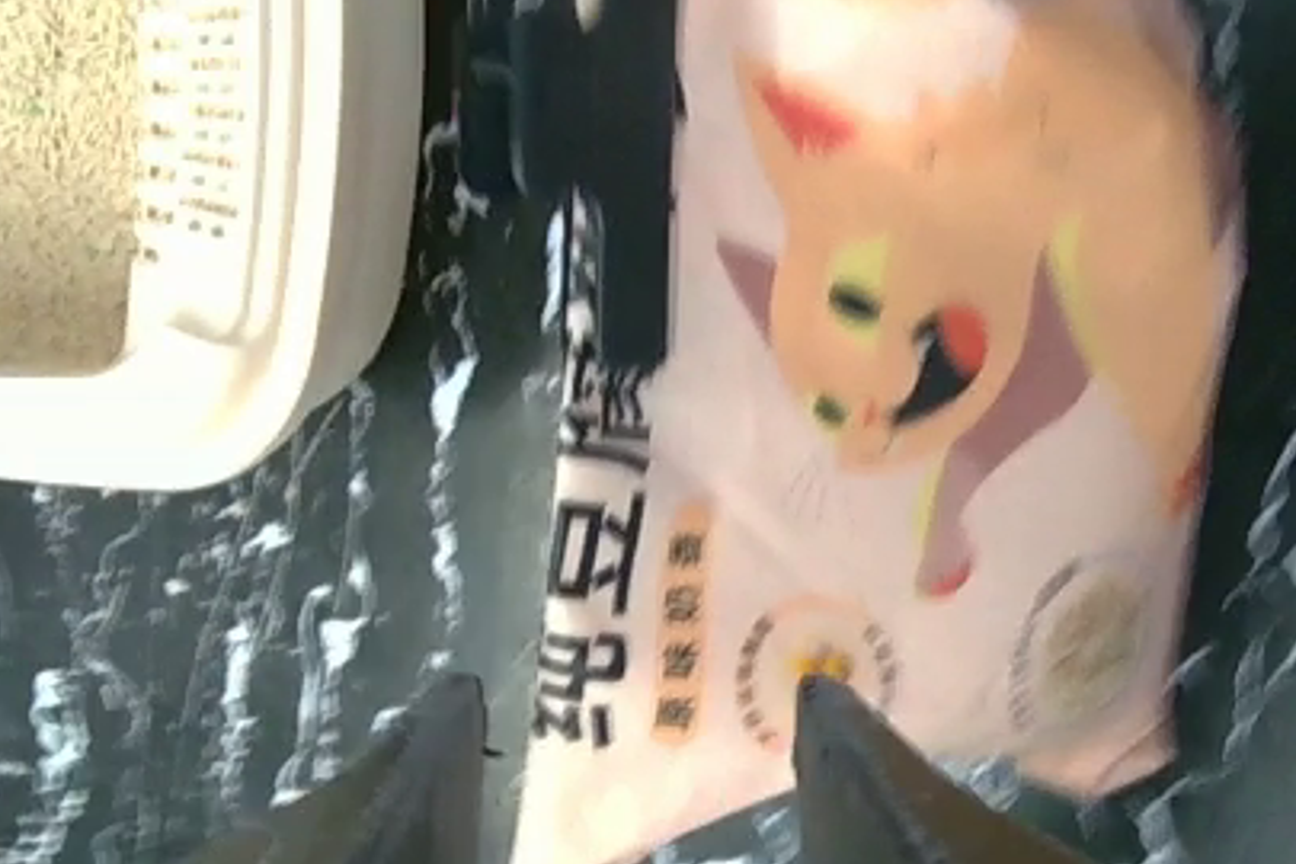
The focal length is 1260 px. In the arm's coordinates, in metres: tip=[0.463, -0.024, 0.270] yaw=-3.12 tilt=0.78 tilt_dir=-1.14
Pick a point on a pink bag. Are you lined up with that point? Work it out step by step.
Pink bag: at (900, 475)
Going straight down, the gripper lands at: (897, 526)
Error right in the image ≈ 0.000 m
Error up in the image ≈ 0.011 m
Image right, in the arm's axes = (cos(yaw), sin(yaw)) = (cos(-3.12), sin(-3.12)) = (-1.000, -0.022)
Image up, in the arm's axes = (-sin(yaw), cos(yaw)) = (0.022, -1.000)
Move = error right · image right + error up · image up = 0.000 · (-1.000, -0.022) + 0.011 · (0.022, -1.000) = (0.000, -0.011) m
Target = tip + move = (0.463, -0.024) + (0.000, -0.011) = (0.463, -0.035) m
Distance to move = √(0.000² + (-0.011)²) = 0.011 m
Lined up (within 0.02 m)? 0.011 < 0.02, so yes
